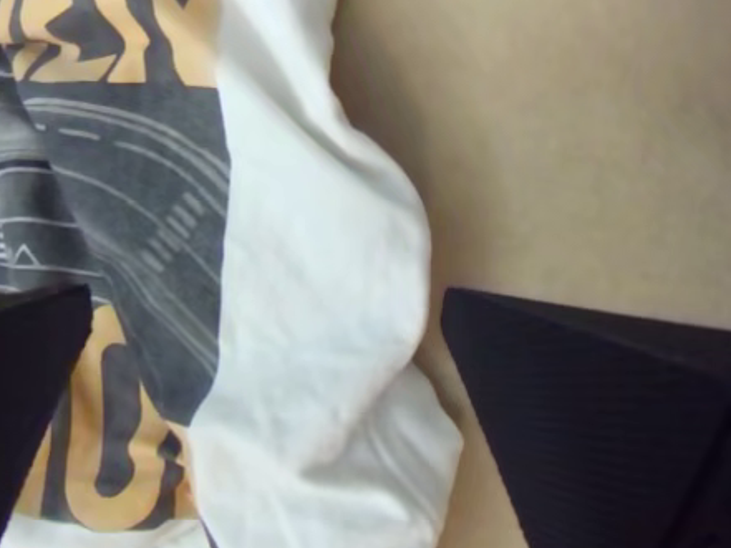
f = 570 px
The estimated depth of the surface at (416,47) from the camera is 20.5 cm.
Between the surface at (416,47) and the surface at (317,171), the distance is 7.0 cm.
The straight-line distance between the surface at (455,247) and the surface at (93,509) is 18.4 cm.
The z-distance from the camera to the surface at (93,509) is 21.1 cm.
